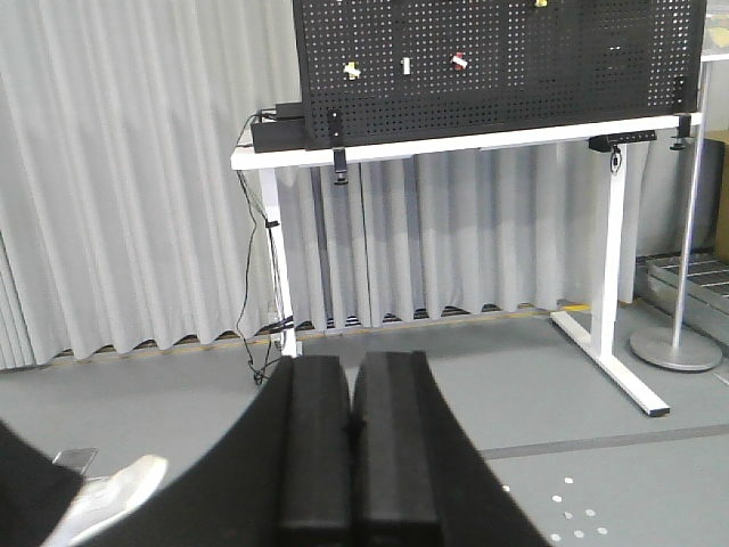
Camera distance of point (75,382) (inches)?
80.0in.
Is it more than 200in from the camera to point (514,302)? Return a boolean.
False
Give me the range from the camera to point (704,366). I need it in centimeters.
181.9cm.
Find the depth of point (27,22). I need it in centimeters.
184.2cm.
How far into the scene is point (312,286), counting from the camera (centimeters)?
217.7cm.
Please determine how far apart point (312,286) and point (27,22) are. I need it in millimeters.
1307mm.
